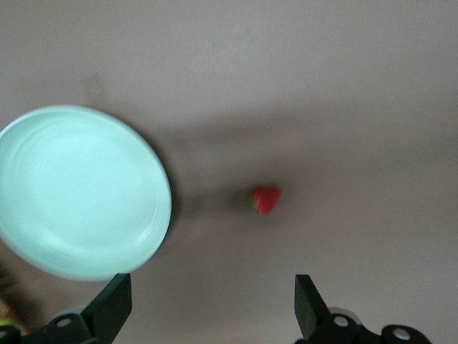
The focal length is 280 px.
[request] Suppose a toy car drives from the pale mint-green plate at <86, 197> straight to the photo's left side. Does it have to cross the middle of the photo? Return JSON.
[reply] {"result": "no"}
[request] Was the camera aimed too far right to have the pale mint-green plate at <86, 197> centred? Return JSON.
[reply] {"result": "yes"}
